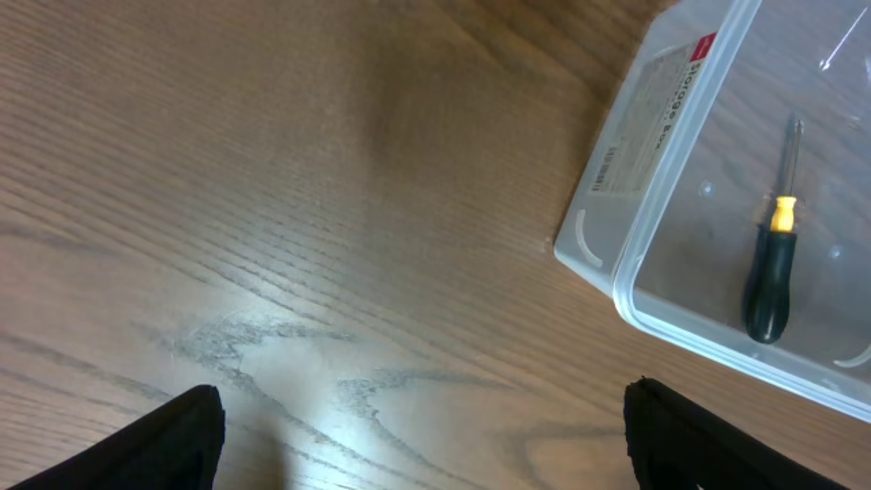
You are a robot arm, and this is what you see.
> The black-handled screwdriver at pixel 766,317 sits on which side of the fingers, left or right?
right
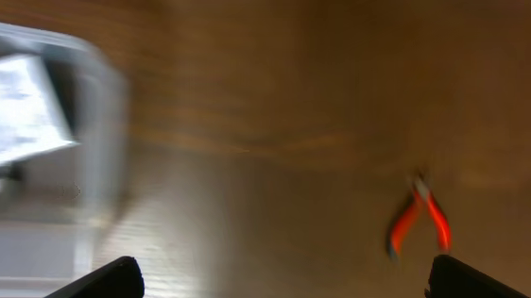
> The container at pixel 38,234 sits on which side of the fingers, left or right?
left
